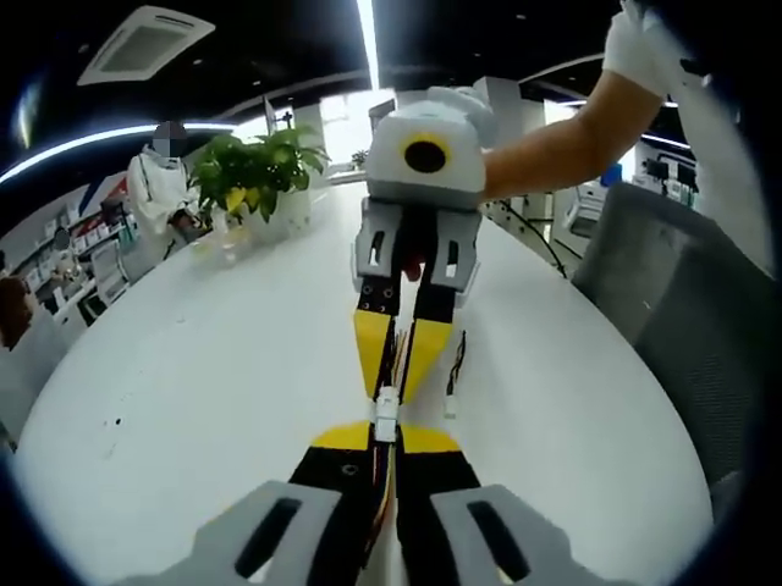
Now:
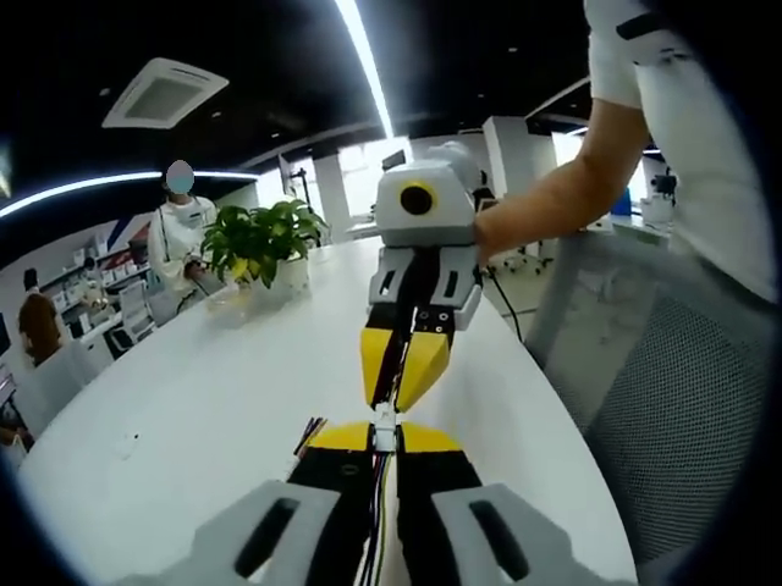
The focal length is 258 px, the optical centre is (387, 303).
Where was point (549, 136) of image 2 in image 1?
[541, 102]
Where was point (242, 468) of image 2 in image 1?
[288, 455]
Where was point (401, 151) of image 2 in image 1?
[391, 101]
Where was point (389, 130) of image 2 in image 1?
[375, 81]
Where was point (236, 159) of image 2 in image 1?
[213, 109]
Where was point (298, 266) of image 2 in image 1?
[300, 198]
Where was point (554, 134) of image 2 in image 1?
[546, 102]
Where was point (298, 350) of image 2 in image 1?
[320, 287]
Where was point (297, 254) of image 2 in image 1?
[297, 187]
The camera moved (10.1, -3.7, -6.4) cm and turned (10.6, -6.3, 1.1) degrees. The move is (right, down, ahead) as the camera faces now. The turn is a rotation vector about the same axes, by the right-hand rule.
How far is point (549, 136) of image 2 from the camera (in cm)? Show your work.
Match in image 1: (541, 102)
Lens distortion: too large to triangulate
Estimated depth ≈ 374.7 cm
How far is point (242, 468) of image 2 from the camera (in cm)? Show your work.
Match in image 1: (288, 455)
Lens distortion: too large to triangulate
Estimated depth ≈ 20.1 cm
